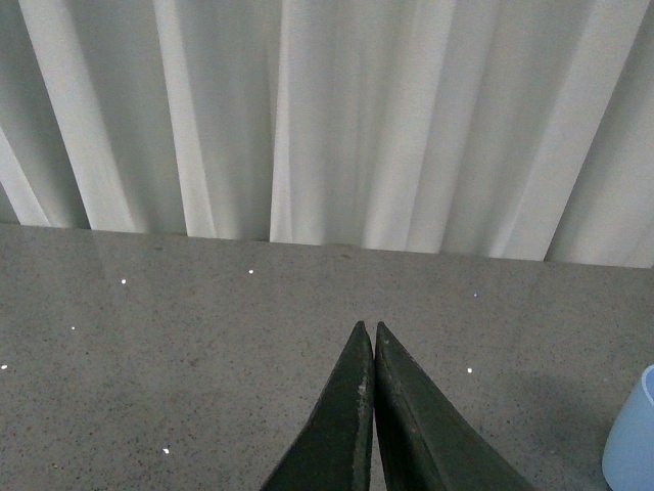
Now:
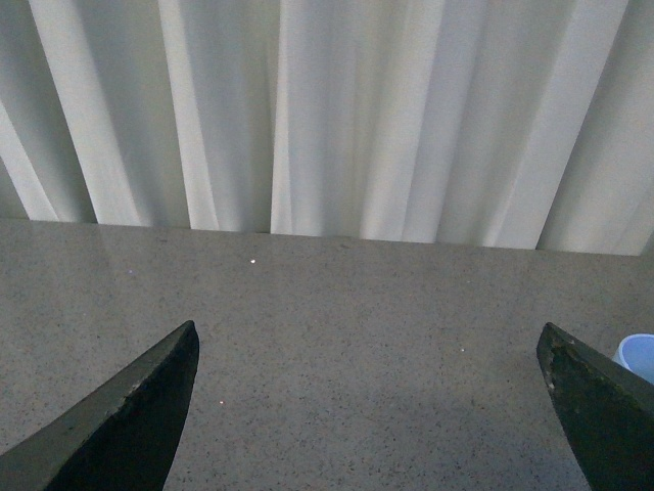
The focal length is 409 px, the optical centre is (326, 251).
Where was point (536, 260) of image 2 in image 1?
[545, 272]
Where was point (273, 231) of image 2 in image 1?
[272, 239]
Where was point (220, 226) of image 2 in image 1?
[217, 233]
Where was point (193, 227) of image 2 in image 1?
[189, 234]
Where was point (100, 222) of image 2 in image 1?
[93, 228]
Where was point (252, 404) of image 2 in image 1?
[248, 429]
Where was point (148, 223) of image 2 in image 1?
[143, 229]
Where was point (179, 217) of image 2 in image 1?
[175, 223]
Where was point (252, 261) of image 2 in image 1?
[250, 271]
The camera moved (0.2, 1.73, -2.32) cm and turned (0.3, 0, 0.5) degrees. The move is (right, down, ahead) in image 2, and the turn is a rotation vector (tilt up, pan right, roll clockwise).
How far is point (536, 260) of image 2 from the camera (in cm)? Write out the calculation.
Match in image 1: (545, 272)
Lens distortion: small
With the camera's turn undone = (545, 272) rotated by (-0.3, 0, -0.5) degrees = (545, 272)
Parallax in y = 272 - 260 = 12 px
Pixels from centre = 272 - 251 = 21 px
Depth = (focal length * move down - pixels from centre * move ahead) / parallax = (409 * 1.73 - 21 * (-2.32)) / 12 = (707.57 - (-48.72)) / 12 = 756.29 / 12 = 63.0 cm
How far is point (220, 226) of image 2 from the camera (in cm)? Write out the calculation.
Match in image 1: (217, 233)
Lens distortion: small
With the camera's turn undone = (217, 233) rotated by (-0.3, 0, -0.5) degrees = (217, 236)
Parallax in y = 236 - 226 = 10 px
Pixels from centre = 236 - 251 = -15 px
Depth = (focal length * move down - pixels from centre * move ahead) / parallax = (409 * 1.73 - (-15) * (-2.32)) / 10 = (707.57 - 34.8) / 10 = 672.77 / 10 = 67.3 cm
